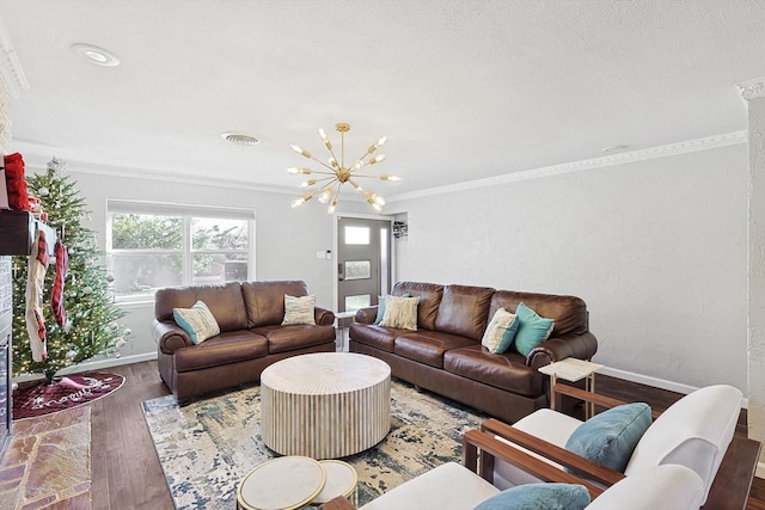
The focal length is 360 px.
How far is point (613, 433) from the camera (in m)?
1.39
